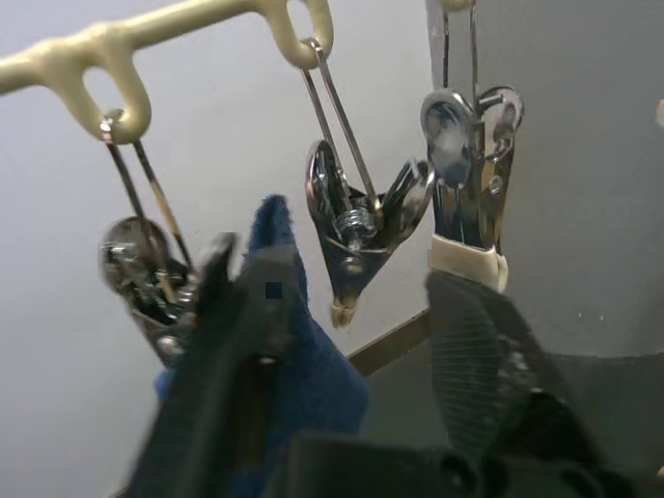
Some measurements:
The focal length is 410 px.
Tell me the distance from the viewpoint to the surface at (223, 327). (Unit: inches) Answer in JSON. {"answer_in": 2.7}
Between the surface at (512, 341) and the surface at (211, 425), how far is it? (Unit: inches) Answer in JSON. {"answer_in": 2.1}
Please determine whether the surface at (211, 425) is closer to the camera than the surface at (506, 304). Answer in JSON. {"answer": true}
What distance is the surface at (512, 341) from the camera at? (Unit: inches) Answer in JSON. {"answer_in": 2.9}
